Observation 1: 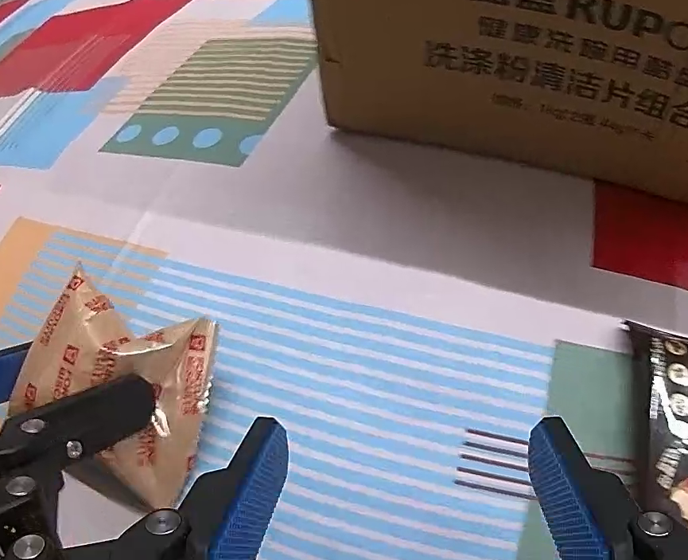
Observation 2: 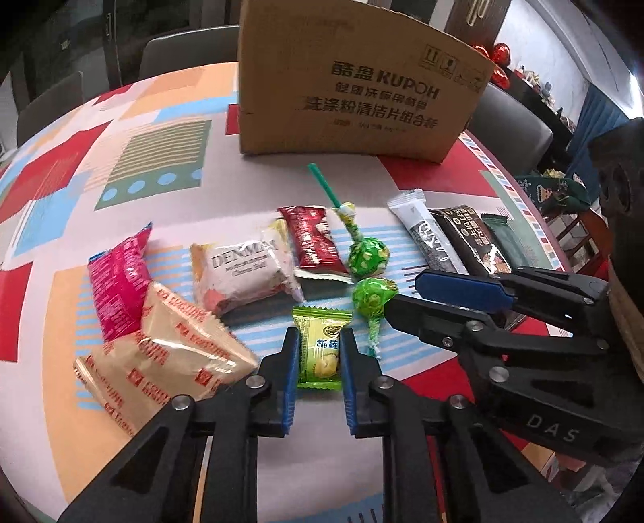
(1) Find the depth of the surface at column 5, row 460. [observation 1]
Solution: 8.7cm
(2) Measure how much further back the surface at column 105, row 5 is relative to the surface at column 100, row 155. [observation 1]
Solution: 18.4cm
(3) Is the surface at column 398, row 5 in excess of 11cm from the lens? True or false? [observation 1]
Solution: true
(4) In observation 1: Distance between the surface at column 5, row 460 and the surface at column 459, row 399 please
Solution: 13.8cm
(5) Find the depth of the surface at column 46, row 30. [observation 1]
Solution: 45.1cm
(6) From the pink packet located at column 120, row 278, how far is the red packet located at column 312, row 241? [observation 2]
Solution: 10.8cm
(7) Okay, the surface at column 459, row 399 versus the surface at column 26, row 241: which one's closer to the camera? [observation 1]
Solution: the surface at column 459, row 399
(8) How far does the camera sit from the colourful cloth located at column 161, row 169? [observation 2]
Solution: 17.6cm
